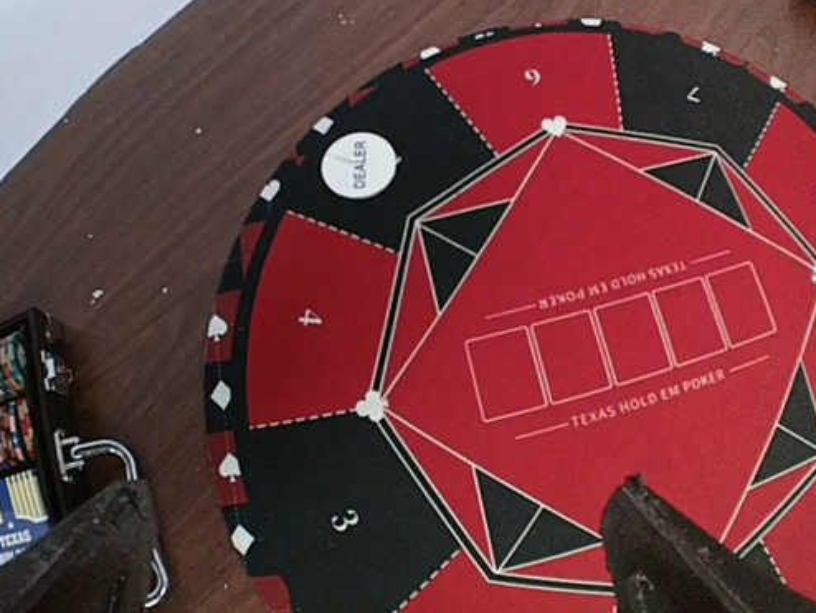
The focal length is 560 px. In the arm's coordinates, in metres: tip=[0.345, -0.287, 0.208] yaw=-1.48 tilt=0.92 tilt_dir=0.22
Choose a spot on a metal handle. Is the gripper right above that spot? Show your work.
Metal handle: at (71, 451)
Where the gripper would land: (441, 506)
Offset right in the picture ~ -0.209 m
Offset up in the picture ~ 0.017 m
Picture right, in the arm's axes = (cos(yaw), sin(yaw)) = (cos(-1.48), sin(-1.48)) = (0.091, -0.996)
Picture up, in the arm's axes = (-sin(yaw), cos(yaw)) = (0.996, 0.091)
Move = offset right * picture right + offset up * picture up = -0.209 * (0.091, -0.996) + 0.017 * (0.996, 0.091) = (-0.002, 0.210) m
New position = tip + move = (0.345, -0.287) + (-0.002, 0.210) = (0.343, -0.077) m
Length of the move = sqrt((-0.002)**2 + 0.210**2) = 0.210 m
Lined up (within 0.02 m)? 0.210 >= 0.02, so no
